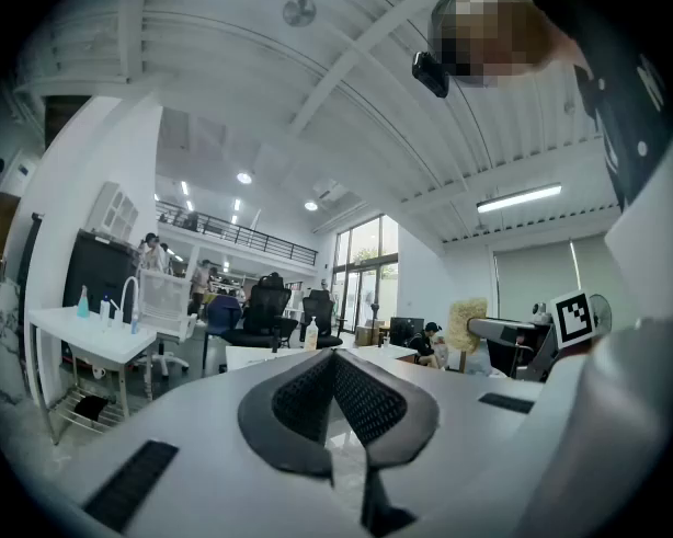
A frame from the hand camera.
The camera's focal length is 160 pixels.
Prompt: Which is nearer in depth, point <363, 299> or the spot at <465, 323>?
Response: The spot at <465, 323>.

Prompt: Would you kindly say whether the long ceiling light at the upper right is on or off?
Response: The long ceiling light is on.

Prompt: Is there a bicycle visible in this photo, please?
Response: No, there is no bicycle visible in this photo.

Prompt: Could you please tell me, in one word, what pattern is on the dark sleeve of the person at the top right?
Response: Dots

